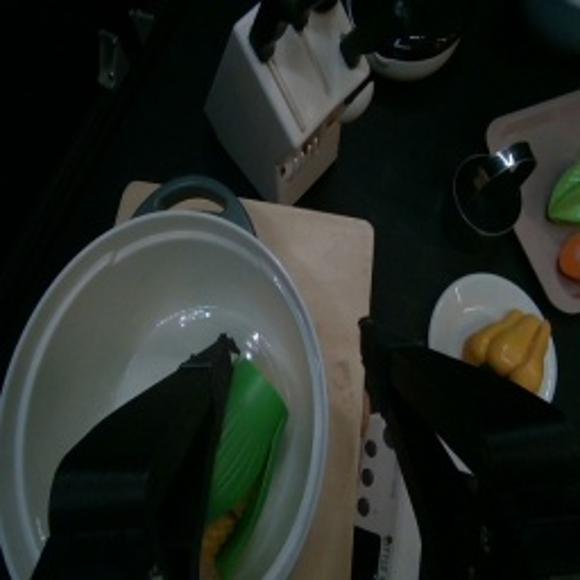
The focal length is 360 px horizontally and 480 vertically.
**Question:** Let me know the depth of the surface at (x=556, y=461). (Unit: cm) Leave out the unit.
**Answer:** 7.3

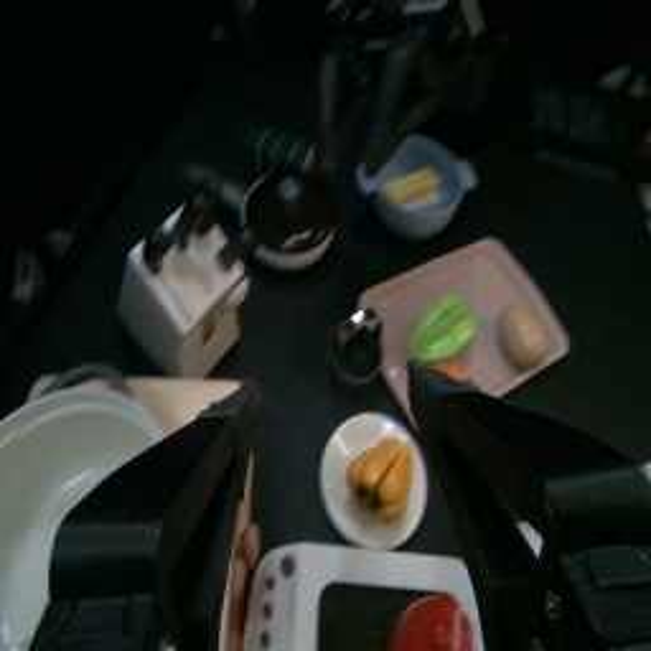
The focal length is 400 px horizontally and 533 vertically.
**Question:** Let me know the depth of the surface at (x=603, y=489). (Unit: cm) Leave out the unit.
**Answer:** 7.3

